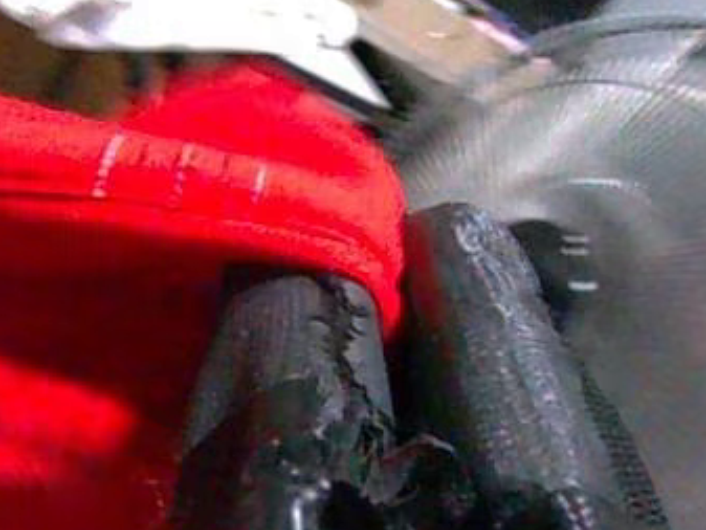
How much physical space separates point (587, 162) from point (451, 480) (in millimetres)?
504

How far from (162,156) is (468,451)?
0.036m

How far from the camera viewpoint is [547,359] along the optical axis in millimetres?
69

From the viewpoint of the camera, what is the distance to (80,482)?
0.300ft

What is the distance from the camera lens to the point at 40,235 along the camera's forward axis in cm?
7.5

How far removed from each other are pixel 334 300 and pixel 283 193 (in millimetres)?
11

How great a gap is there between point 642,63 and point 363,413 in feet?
1.743

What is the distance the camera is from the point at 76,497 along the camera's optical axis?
0.091 m

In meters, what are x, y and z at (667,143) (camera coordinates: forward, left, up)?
(0.517, -0.193, 0.076)

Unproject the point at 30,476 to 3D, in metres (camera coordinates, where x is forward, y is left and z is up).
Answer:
(0.091, 0.035, -0.023)

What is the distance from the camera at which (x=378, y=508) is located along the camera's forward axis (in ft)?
0.210

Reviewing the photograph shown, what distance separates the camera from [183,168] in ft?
0.239

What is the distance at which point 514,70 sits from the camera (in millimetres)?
596

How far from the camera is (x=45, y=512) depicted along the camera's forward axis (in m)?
0.091

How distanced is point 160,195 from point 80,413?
0.107 ft

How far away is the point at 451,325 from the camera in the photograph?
0.070 metres

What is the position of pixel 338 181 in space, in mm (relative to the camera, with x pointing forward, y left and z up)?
(80, 1, 8)
